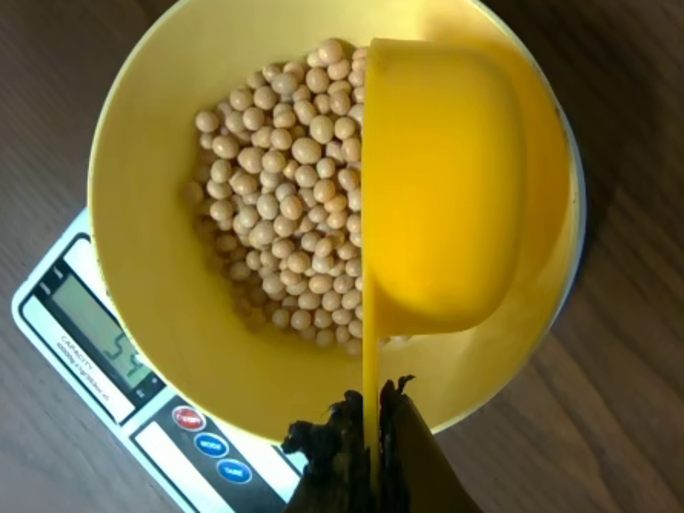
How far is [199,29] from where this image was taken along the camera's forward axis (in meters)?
0.125

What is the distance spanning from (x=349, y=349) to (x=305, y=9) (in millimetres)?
99

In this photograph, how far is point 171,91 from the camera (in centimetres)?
13.5

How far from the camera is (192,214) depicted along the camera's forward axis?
156mm

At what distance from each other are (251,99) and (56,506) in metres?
0.226

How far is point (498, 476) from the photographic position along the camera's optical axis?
0.206m

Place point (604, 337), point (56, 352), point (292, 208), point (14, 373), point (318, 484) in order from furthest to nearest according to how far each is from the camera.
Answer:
point (14, 373) > point (56, 352) > point (604, 337) > point (292, 208) > point (318, 484)

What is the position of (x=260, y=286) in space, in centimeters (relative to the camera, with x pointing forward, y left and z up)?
(16.4, 2.6, -1.0)

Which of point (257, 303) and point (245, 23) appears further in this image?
point (257, 303)

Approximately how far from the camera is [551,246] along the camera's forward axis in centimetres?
11.2

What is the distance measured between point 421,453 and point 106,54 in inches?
8.23

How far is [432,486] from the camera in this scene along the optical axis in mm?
61

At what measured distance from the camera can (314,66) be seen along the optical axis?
0.147m

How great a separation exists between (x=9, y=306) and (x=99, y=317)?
61 millimetres

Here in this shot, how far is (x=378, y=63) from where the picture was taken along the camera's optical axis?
8.8cm

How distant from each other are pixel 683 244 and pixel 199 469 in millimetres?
212

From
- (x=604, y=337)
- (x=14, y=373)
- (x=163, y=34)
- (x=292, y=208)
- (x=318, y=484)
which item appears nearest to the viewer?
(x=318, y=484)

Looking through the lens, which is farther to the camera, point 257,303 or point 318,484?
point 257,303

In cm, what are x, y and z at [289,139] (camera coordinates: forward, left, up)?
(14.8, 1.5, 3.5)

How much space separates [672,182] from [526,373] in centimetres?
9.1

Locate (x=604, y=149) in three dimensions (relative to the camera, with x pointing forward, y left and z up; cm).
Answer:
(18.0, -9.7, 3.9)

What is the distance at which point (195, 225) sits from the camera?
0.514ft

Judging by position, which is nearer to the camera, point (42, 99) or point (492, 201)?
point (492, 201)
